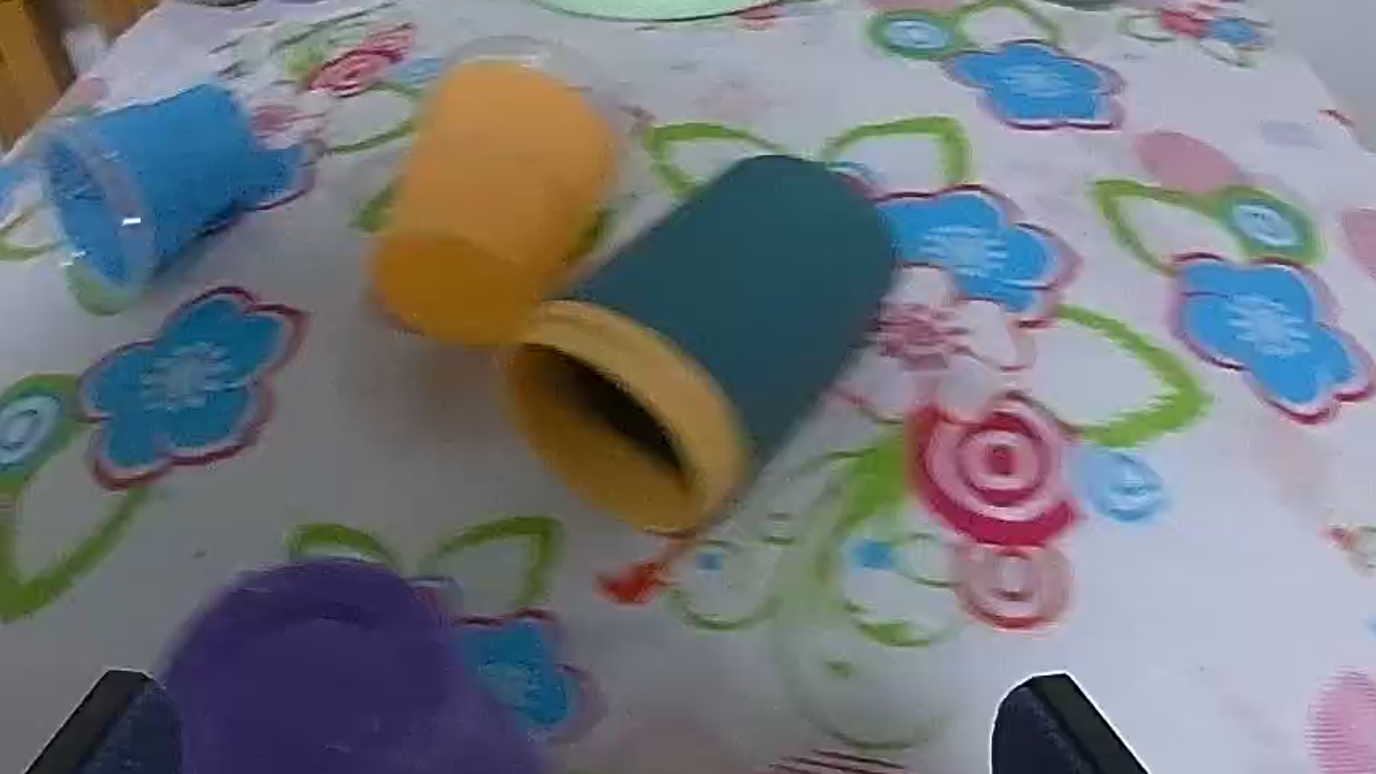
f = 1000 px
Operator: From the viewpoint of someone facing the lens, which side is the orange cup seen at column 507, row 173 on when compared to the blue cup seen at column 139, row 181, right or left?
Robot: left
Operator: If x-coordinates increased from the right edge toward the left edge, would the orange cup seen at column 507, row 173 have a higher x-coordinate than the blue cup seen at column 139, row 181?
Robot: no
